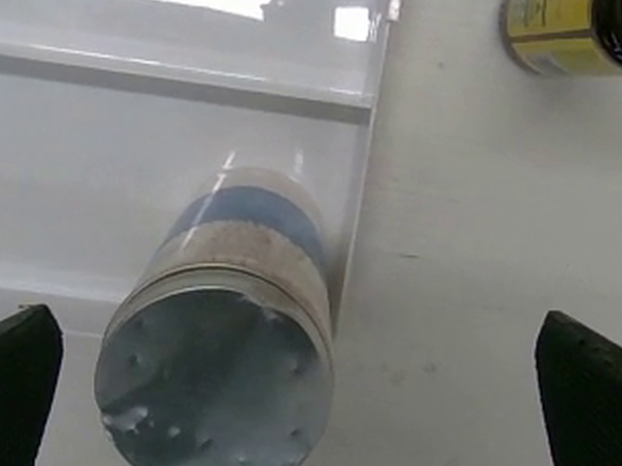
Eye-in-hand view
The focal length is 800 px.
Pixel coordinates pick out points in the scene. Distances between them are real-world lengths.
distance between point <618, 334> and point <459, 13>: 6.2 inches.
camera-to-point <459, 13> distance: 12.5 inches.
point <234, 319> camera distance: 7.4 inches.
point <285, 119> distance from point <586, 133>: 4.9 inches.
